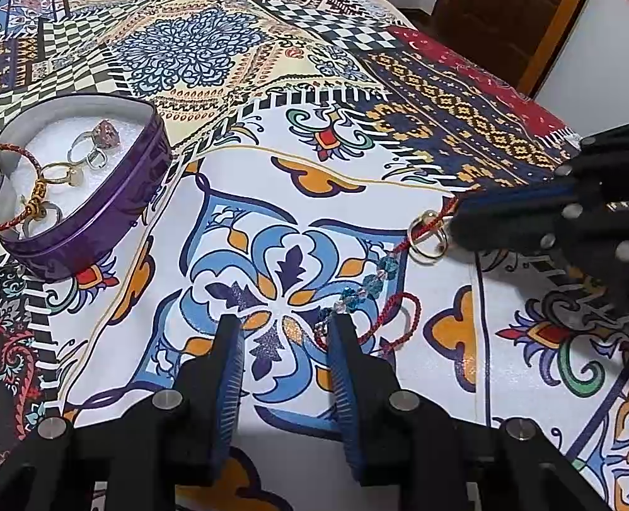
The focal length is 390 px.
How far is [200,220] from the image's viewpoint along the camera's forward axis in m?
0.150

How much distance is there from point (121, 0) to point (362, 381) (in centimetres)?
52.9

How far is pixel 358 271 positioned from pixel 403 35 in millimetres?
312

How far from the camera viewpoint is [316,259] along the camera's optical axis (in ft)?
0.471

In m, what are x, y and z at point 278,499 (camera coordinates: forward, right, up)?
(0.089, -0.008, -0.066)

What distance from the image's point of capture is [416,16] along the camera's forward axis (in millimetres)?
1886

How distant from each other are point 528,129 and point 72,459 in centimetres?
33.5

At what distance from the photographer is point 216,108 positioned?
8.31 inches

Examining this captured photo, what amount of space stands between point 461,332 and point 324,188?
8.3 cm

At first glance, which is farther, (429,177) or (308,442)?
(429,177)

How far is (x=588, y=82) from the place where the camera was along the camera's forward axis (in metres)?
0.863

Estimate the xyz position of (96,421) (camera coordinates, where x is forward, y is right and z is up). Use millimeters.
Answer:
(106, -71, -57)

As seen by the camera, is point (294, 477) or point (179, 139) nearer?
point (294, 477)

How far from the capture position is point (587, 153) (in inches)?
5.09

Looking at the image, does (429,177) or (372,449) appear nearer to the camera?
(372,449)

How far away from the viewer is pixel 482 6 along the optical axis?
1533 millimetres

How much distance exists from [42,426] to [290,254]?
102 mm

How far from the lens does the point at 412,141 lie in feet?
0.667

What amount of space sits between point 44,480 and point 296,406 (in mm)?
73

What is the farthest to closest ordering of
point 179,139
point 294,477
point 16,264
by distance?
point 179,139, point 16,264, point 294,477

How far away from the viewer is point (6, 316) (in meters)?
0.136

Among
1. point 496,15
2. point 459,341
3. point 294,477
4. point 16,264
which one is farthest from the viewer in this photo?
point 496,15

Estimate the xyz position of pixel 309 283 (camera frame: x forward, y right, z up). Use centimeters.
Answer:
(13.7, -0.2, -1.0)
